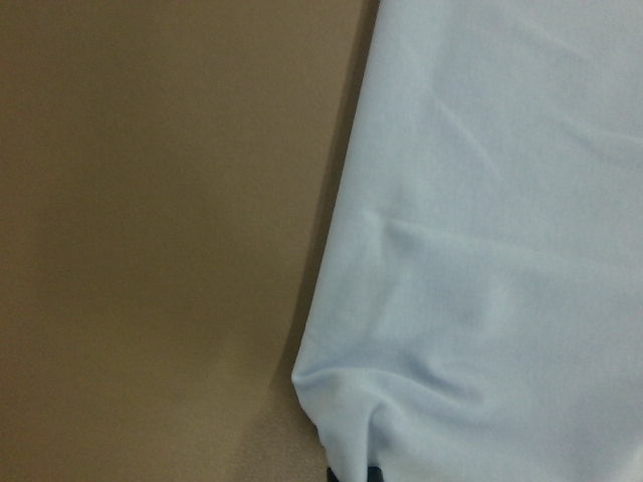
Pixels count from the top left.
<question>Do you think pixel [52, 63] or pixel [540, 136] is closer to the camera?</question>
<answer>Pixel [52, 63]</answer>
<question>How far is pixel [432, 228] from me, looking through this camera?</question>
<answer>20.6 cm</answer>
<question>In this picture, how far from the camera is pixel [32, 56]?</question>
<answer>17.2 cm</answer>
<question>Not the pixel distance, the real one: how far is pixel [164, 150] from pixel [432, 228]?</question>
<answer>11.6 cm</answer>
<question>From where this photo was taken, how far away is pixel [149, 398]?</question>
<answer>18.4 cm</answer>
